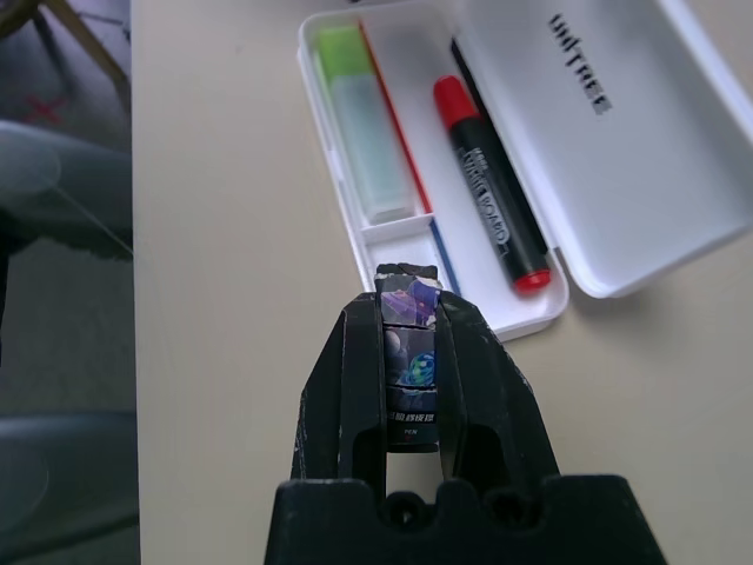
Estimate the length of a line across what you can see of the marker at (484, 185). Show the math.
Real span ≈ 1.6 cm
Edges: (472, 191), (503, 178)
Span in pixels = √((503 - 472)² + (191 - 178)²) = 34 px
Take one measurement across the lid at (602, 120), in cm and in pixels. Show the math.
Real span ≈ 9.4 cm
Edges: (513, 161), (725, 66)
Span in pixels = √((725 - 513)² + (161 - 66)²) = 232 px
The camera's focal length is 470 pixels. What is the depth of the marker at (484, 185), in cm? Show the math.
Distance = focal length · real span / span in pixels = 470 · 1.6 / 34 = 22.1 cm
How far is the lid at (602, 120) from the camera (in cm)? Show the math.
Distance = focal length · real span / span in pixels = 470 · 9.4 / 232 = 19.0 cm
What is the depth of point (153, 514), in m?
0.177
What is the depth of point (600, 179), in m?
0.192
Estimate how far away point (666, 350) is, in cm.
21.4
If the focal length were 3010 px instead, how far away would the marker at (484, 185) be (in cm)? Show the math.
Distance = focal length · real span / span in pixels = 3010 · 1.6 / 34 = 141.6 cm
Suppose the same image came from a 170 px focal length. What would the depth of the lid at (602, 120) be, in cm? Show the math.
Distance = focal length · real span / span in pixels = 170 · 9.4 / 232 = 6.9 cm
